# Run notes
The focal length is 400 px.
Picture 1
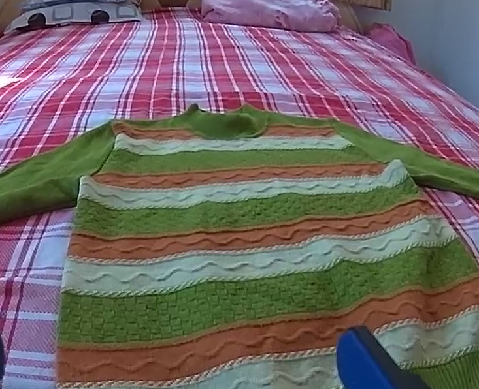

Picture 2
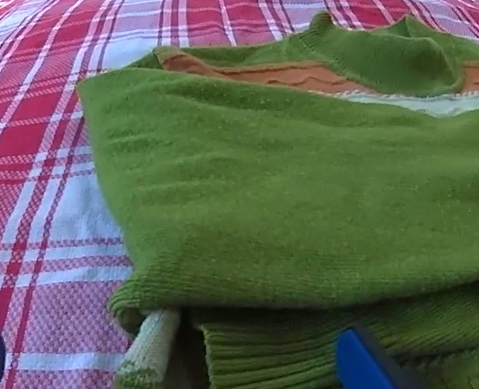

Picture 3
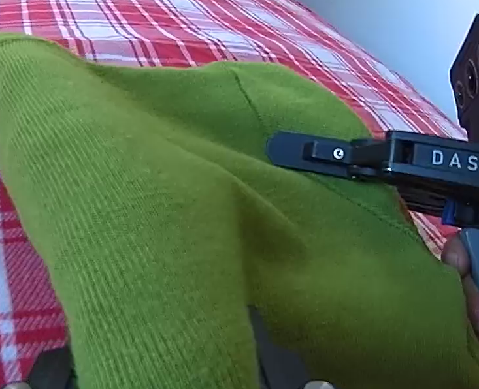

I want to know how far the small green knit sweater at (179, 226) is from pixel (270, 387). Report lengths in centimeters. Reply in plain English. 4.8 centimeters or so.
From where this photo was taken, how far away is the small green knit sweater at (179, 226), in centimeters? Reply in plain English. Its depth is about 10.5 centimeters.
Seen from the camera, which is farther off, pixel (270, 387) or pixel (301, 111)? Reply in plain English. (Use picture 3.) Pixel (301, 111) is more distant.
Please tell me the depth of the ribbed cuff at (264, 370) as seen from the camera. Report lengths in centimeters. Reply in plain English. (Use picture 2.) That's 11.0 centimeters.
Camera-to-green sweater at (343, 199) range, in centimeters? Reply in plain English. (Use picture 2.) It's 15.1 centimeters away.
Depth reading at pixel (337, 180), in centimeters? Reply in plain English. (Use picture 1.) 48.5 centimeters from the camera.
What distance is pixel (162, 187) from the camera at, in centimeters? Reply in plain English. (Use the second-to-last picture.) I'd say 15.0 centimeters.
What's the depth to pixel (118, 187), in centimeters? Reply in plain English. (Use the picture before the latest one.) Looks like 15.7 centimeters.
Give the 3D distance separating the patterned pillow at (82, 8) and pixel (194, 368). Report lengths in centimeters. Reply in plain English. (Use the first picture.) Approximately 162.4 centimeters.
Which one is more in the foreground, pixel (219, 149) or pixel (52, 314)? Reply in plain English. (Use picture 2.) That would be pixel (52, 314).
